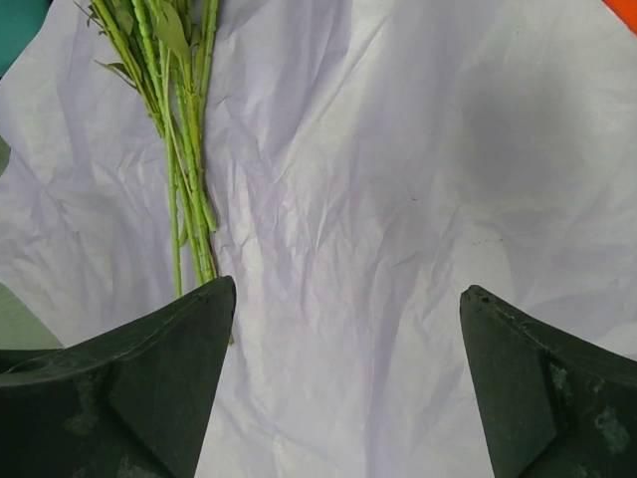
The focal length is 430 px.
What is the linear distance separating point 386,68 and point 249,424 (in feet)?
1.003

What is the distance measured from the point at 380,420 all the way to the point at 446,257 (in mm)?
133

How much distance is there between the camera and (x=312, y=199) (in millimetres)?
266

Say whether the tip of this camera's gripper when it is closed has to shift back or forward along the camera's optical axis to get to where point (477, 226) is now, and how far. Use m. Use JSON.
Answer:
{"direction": "forward", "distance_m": 0.049}

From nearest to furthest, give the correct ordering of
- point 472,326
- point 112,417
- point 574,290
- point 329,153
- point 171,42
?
point 112,417
point 472,326
point 574,290
point 329,153
point 171,42

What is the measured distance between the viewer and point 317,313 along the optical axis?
0.294 m

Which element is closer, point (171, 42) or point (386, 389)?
point (386, 389)

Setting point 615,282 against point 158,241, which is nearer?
point 615,282

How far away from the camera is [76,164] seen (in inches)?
16.00

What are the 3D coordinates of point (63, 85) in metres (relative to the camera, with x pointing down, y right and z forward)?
(-0.135, -0.223, 0.394)

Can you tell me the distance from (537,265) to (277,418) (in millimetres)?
248

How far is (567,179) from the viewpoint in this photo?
0.564 ft

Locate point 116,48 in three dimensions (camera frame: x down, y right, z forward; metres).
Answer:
(-0.132, -0.139, 0.308)

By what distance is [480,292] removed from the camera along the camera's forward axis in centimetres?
12.7

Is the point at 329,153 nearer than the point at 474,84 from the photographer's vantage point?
No

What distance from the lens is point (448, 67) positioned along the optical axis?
186 millimetres

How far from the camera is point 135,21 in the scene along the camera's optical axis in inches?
11.91

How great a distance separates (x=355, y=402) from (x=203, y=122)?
8.87 inches

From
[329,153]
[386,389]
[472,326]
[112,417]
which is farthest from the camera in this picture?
[386,389]

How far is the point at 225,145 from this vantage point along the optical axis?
1.010ft

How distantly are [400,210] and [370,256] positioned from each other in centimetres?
3.6

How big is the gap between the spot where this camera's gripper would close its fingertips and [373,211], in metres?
0.095

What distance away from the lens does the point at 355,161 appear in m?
0.235

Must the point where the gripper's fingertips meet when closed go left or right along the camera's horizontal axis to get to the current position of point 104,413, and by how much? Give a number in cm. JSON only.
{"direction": "left", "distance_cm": 4.5}

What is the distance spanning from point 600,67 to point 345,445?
0.281m

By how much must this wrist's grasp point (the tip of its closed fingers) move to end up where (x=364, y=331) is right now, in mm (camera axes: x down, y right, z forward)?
(40, 20, 118)

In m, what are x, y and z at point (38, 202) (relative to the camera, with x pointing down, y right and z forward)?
(-0.038, -0.294, 0.476)
